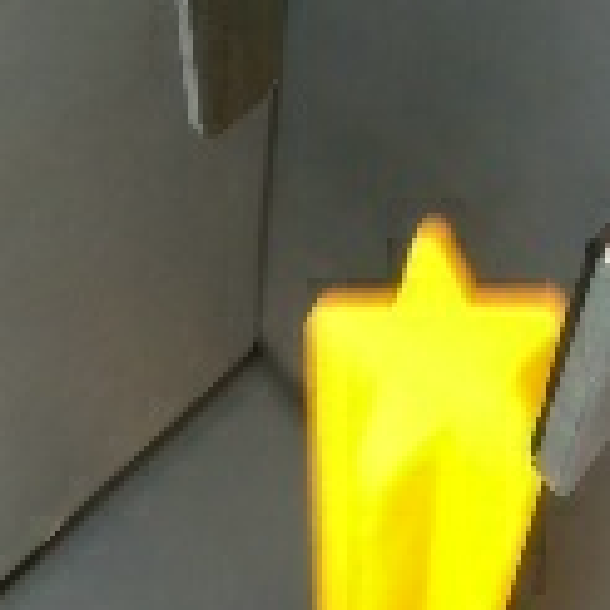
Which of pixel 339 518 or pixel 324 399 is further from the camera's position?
pixel 339 518

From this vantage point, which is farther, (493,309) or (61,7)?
(61,7)

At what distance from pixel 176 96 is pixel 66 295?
0.257 ft

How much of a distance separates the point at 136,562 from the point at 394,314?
0.179m

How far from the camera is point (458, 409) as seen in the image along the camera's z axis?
5.91 inches

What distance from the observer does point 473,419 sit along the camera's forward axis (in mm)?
149

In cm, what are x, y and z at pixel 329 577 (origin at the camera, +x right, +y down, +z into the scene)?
(0.7, 5.9, 21.8)

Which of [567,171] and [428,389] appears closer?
[428,389]

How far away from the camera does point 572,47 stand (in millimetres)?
283

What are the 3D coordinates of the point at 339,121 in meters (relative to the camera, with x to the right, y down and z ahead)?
(0.015, -0.058, 0.338)

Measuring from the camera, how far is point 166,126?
33.3cm

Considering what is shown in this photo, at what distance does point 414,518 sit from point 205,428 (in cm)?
18.5

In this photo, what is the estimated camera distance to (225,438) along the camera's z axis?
332mm

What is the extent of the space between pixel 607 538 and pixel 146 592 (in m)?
0.171

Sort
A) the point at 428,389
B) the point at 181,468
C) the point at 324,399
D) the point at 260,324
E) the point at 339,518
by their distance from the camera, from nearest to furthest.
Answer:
1. the point at 428,389
2. the point at 324,399
3. the point at 339,518
4. the point at 181,468
5. the point at 260,324

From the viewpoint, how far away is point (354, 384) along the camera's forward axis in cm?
16.3

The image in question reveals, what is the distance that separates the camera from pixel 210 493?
1.044 ft

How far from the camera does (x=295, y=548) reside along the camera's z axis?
30.4 centimetres

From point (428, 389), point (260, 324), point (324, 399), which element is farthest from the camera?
point (260, 324)

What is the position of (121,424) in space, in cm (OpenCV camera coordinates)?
(-7.4, 3.7, 31.7)

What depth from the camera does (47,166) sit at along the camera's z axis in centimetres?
30.8

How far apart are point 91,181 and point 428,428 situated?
20.7 cm
